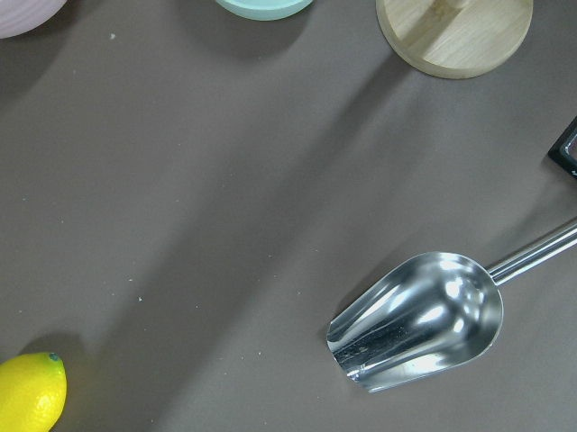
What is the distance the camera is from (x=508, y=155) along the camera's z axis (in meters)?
0.391

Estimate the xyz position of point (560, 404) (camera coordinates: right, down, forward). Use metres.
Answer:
(0.245, 0.172, 0.375)

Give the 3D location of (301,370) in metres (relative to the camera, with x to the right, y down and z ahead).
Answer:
(0.011, 0.139, 0.372)

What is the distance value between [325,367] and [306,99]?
247mm

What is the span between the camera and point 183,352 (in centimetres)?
37.2

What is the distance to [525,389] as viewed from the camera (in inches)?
14.76

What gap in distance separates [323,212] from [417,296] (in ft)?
0.362

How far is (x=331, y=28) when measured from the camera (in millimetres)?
397

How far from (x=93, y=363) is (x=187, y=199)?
0.168 metres

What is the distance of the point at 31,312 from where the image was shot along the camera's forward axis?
0.371 m

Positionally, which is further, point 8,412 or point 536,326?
point 536,326

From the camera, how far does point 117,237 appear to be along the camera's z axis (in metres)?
0.378

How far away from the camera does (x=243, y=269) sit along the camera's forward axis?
1.240 ft

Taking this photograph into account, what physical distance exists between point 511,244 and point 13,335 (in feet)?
1.503

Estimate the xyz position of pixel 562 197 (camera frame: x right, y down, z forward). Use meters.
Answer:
(0.255, -0.016, 0.389)

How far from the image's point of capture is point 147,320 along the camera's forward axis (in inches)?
14.69

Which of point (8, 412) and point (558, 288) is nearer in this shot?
point (8, 412)

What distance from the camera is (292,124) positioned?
389 mm

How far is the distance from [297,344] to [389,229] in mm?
133

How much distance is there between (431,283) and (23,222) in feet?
1.202
